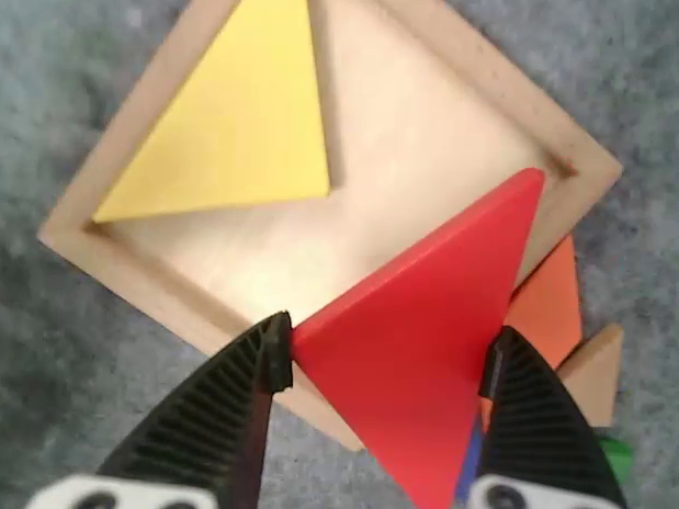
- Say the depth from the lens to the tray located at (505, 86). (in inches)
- 5.4 inches
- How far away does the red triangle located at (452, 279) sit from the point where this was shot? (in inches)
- 4.8 inches
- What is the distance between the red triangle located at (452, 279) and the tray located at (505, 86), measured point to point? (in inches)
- 2.2 inches
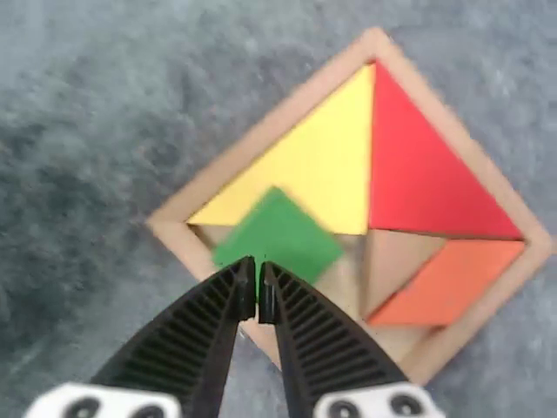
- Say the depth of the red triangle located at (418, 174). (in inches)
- 6.4 inches
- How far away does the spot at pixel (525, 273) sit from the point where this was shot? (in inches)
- 6.6 inches
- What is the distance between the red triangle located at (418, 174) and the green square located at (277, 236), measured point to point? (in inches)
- 2.5 inches
